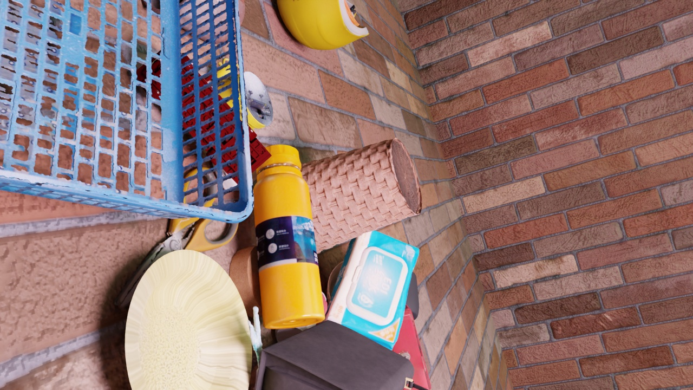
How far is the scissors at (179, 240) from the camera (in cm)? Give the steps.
Opposite edges: (114, 303), (238, 224)
Real span across the line of sight ≈ 16.0 cm
Span in pixels = √((238 - 114)² + (303 - 224)²) = 147 px
Focal length ≈ 500 px
Depth = focal length × real span / span in pixels = 500 × 16.0 / 147 = 54.4 cm
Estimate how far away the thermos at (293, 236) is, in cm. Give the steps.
Opposite edges: (271, 145), (295, 328)
Real span across the line of sight ≈ 24.2 cm
Span in pixels = √((295 - 271)² + (328 - 145)²) = 185 px
Depth = focal length × real span / span in pixels = 500 × 24.2 / 185 = 65.4 cm
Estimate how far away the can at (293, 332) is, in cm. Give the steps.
Opposite edges: (276, 342), (327, 302)
Real span across the line of sight ≈ 9.2 cm
Span in pixels = √((327 - 276)² + (342 - 302)²) = 65 px
Depth = focal length × real span / span in pixels = 500 × 9.2 / 65 = 70.8 cm
